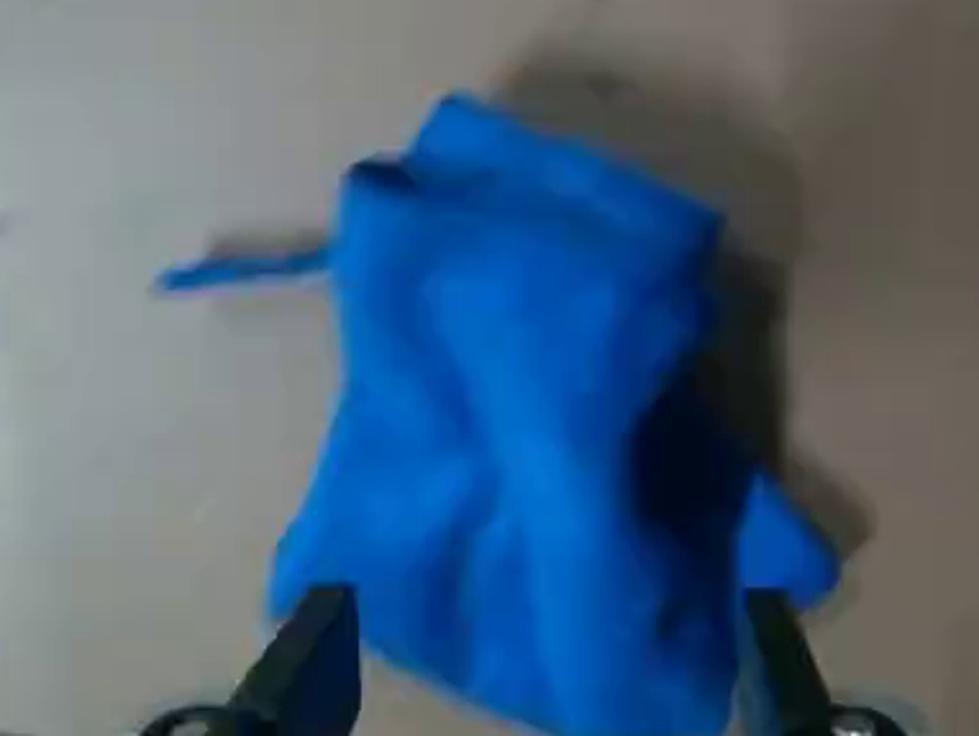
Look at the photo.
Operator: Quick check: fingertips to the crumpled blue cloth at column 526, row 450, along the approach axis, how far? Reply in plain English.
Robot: 4.8 cm.
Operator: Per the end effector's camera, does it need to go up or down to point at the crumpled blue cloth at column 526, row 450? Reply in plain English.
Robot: The answer is up.
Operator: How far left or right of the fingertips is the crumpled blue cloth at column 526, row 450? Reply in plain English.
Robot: About 0.8 cm to the left.
